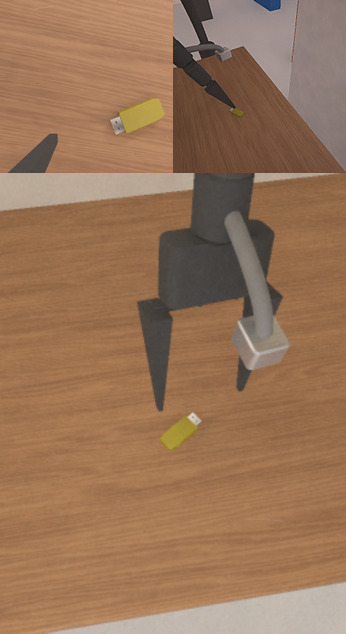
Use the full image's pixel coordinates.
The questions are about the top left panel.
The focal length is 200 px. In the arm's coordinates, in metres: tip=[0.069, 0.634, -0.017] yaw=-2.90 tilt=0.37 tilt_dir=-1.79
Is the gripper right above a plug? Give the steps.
Plug: pixel (138, 116)
Spot straight below the gripper: (111, 124)
Offset right in the picture ≈ 0.023 m
Offset up in the picture ≈ 0.009 m
Picture right, in the arm's axes = (cos(yaw), sin(yaw)) = (cos(-2.90), sin(-2.90)) = (-0.971, -0.239)
Picture up, in the arm's axes = (-sin(yaw), cos(yaw)) = (0.239, -0.971)
Move = offset right × picture right + offset up × picture up = 0.023 × (-0.971, -0.239) + 0.009 × (0.239, -0.971) = (-0.020, -0.014) m
New position = tip + move = (0.069, 0.634) + (-0.020, -0.014) = (0.049, 0.620) m
Length of the move = √((-0.020)² + (-0.014)²) = 0.024 m
Lined up (within 0.02 m)? 0.024 ≥ 0.02, so no
